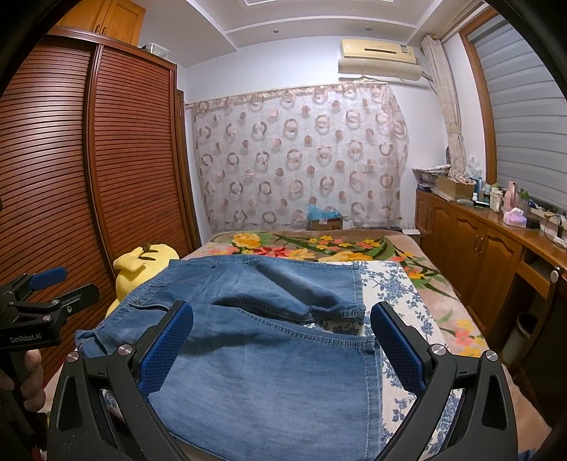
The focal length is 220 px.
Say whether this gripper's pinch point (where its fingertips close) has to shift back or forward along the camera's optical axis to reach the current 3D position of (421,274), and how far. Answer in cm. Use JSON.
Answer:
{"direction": "forward", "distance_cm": 70.9}

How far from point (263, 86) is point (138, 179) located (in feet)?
5.47

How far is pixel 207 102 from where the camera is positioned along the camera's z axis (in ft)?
6.53

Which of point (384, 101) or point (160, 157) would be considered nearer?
point (160, 157)

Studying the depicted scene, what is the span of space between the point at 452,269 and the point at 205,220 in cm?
257.4

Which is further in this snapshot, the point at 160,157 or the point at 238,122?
the point at 238,122

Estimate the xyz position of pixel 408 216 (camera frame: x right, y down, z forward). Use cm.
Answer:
(133.0, -28.5, 202.6)

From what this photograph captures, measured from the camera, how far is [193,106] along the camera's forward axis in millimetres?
2025

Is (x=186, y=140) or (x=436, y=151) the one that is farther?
(x=186, y=140)

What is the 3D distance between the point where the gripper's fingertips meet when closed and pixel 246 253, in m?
1.16

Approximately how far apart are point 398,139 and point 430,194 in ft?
2.06

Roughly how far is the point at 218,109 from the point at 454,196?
2432 mm

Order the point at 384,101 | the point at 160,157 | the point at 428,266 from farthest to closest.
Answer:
the point at 384,101, the point at 160,157, the point at 428,266

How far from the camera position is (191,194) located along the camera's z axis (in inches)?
89.63

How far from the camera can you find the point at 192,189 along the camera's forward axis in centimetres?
232.9

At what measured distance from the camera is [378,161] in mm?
1897

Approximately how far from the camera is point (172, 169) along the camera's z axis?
129.9 cm

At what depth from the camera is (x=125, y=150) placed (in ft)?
2.87

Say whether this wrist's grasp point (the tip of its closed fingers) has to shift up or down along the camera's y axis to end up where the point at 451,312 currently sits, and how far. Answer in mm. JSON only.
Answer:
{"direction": "down", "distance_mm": 201}

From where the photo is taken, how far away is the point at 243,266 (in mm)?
327

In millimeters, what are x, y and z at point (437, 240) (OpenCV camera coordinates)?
(1364, -25, 1565)

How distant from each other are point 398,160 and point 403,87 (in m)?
0.84

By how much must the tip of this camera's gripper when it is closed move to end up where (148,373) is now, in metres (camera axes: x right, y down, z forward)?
(-0.051, 0.011, -0.070)

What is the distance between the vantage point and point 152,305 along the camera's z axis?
253 mm

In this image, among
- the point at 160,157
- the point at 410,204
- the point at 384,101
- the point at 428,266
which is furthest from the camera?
the point at 410,204

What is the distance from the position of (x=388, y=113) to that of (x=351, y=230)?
1.33 m

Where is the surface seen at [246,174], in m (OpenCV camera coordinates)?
(-0.373, -0.734, 2.212)
